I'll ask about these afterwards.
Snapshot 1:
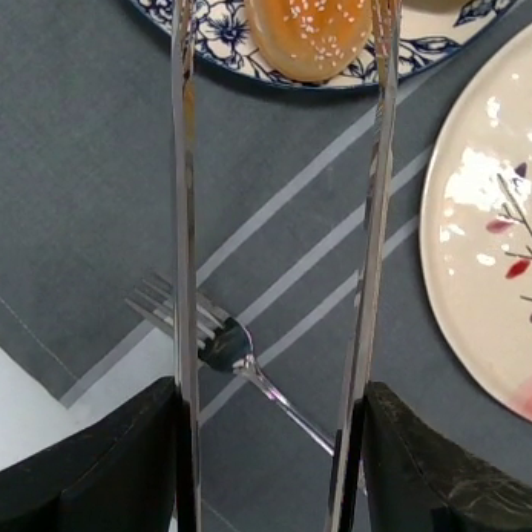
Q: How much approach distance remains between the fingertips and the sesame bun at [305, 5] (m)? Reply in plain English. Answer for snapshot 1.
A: 0.150 meters forward.
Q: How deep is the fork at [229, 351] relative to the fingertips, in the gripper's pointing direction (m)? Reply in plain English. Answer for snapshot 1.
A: Roughly 0.093 meters.
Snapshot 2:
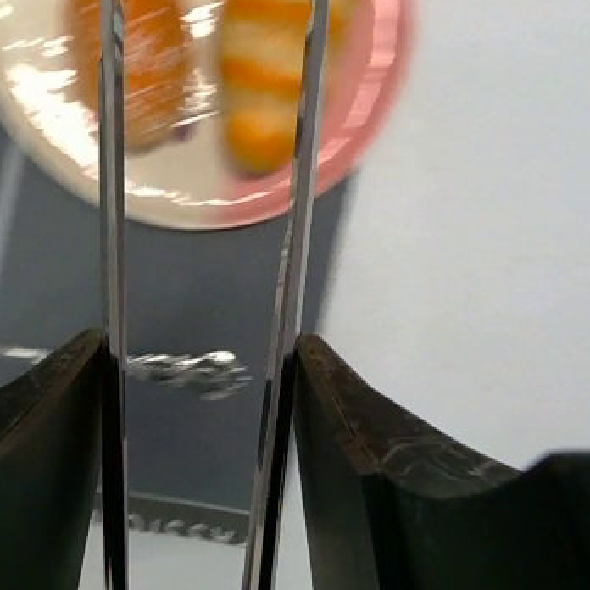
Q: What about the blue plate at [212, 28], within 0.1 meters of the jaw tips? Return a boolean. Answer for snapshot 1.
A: false
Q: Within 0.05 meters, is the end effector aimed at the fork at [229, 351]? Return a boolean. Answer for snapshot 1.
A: false
